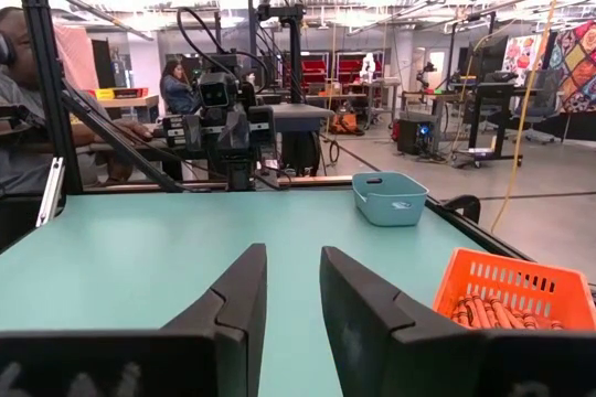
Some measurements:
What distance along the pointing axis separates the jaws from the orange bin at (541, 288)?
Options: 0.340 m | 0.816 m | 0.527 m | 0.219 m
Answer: 0.219 m
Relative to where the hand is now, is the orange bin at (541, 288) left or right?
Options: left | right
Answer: right
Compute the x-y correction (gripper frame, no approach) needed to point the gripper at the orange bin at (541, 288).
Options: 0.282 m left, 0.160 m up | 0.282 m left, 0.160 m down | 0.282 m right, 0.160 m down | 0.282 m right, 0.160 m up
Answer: 0.282 m right, 0.160 m down
